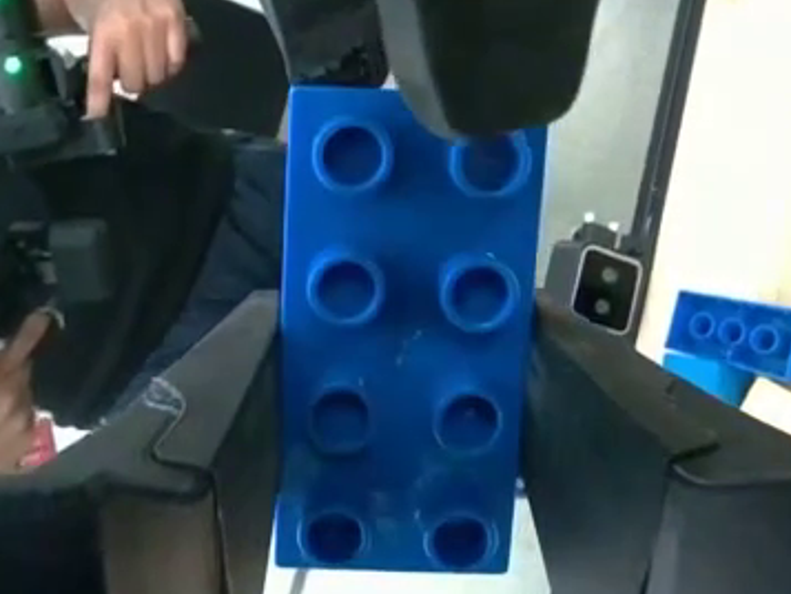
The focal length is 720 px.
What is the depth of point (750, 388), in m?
0.330
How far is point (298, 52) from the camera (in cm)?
10.7
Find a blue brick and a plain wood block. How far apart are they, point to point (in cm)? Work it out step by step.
Blue brick: pixel (413, 207), depth ≈ 9.1 cm
Plain wood block: pixel (776, 397), depth ≈ 32.0 cm
Difference in the image plane ≈ 20.5 cm
Depth difference = 32.0 - 9.1 = 22.9 cm
Straight-line distance = sqrt(difference in the image plane^2 + depth difference^2) = sqrt(20.5^2 + 22.9^2) = 30.7 cm
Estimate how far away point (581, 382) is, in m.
0.076
